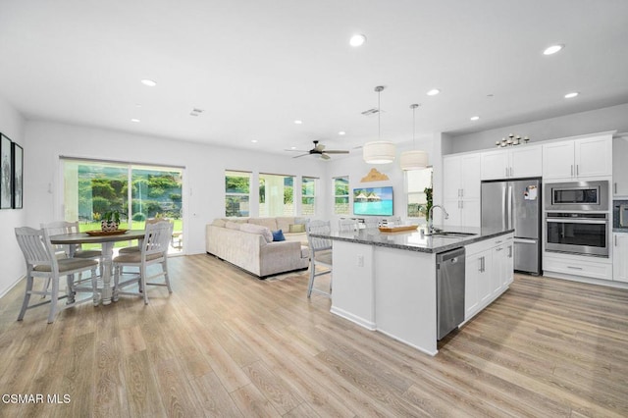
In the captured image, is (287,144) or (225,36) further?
(287,144)

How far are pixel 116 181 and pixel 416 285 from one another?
617 cm

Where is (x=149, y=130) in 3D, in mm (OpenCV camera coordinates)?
(-3353, -1592, 5391)

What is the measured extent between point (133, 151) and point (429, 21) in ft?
19.4

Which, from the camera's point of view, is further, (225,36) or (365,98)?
(365,98)

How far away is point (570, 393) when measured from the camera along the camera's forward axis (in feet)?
5.46

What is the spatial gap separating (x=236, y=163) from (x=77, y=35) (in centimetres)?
482

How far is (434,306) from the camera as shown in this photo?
2074 millimetres

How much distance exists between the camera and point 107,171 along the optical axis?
5484mm

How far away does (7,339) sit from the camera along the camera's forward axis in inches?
90.9

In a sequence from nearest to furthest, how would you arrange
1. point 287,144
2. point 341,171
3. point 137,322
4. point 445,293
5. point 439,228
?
point 445,293
point 137,322
point 439,228
point 287,144
point 341,171

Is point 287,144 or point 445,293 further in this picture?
point 287,144

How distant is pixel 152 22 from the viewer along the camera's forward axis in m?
2.15

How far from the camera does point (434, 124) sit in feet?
16.5

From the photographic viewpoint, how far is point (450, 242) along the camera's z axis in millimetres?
2326

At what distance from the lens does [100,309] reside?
304 centimetres

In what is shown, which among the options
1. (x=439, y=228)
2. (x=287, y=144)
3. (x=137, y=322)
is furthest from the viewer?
(x=287, y=144)

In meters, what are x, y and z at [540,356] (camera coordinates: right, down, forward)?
(1.77, 1.16, 2.07)

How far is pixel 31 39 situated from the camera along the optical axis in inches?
93.7

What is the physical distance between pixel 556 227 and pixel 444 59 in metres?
3.47

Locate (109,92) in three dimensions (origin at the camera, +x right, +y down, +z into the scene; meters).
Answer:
(-2.74, -1.56, 3.54)

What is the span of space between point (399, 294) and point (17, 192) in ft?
18.9

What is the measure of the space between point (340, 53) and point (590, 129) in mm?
4593
